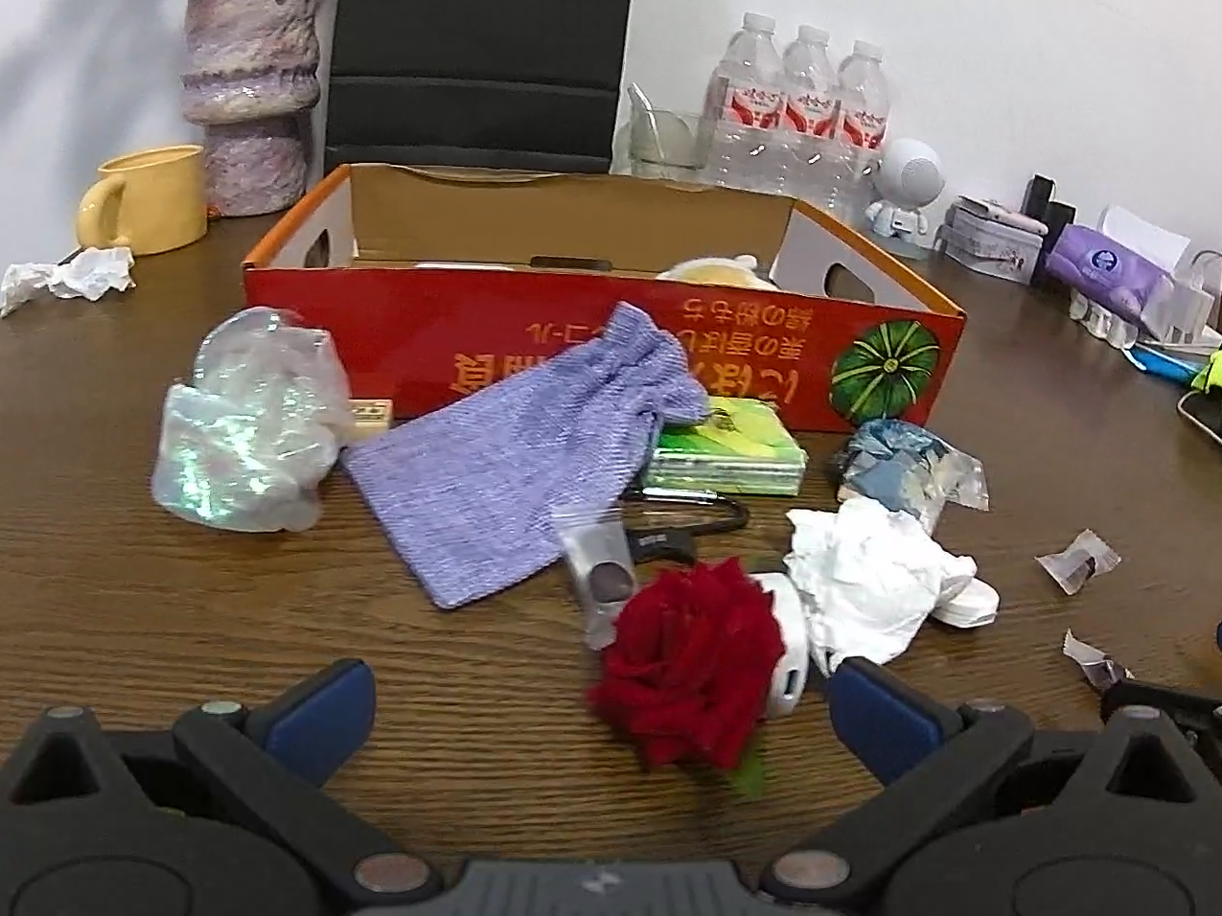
- What is the distance between the camera and the purple cloth pouch at <1089, 263>?
- 61.3 cm
- Grasp planning: width of the red rose at <690, 665>?
- 4.2 cm
- Which has the larger distance to the camera, the red rose at <690, 665> or the yellow mug at <147, 202>?
- The yellow mug
